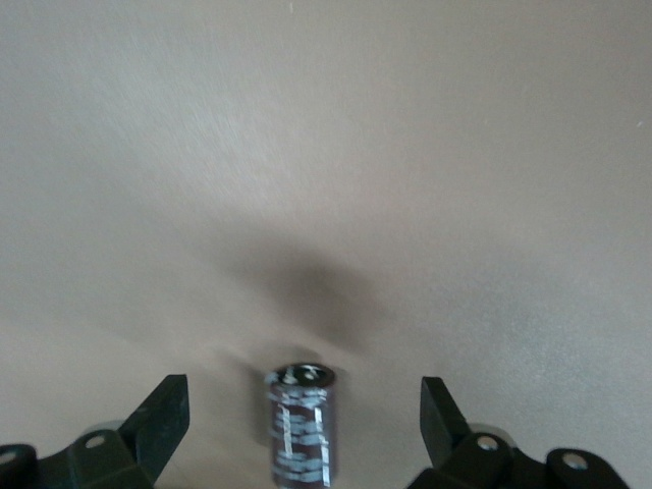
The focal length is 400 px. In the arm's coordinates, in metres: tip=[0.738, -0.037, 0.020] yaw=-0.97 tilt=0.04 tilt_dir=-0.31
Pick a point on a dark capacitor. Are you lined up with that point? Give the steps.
Dark capacitor: pixel (302, 423)
Going straight down, the gripper lands at: (304, 398)
Error right in the image ≈ -0.001 m
Error up in the image ≈ -0.008 m
Image right, in the arm's axes = (cos(yaw), sin(yaw)) = (cos(-0.97), sin(-0.97)) = (0.565, -0.825)
Image up, in the arm's axes = (-sin(yaw), cos(yaw)) = (0.825, 0.565)
Move = error right · image right + error up · image up = -0.001 · (0.565, -0.825) + (-0.008) · (0.825, 0.565) = (-0.007, -0.004) m
Target = tip + move = (0.738, -0.037) + (-0.007, -0.004) = (0.731, -0.041) m
Distance to move = √((-0.007)² + (-0.004)²) = 0.008 m
Lined up (within 0.02 m)? 0.008 < 0.02, so yes
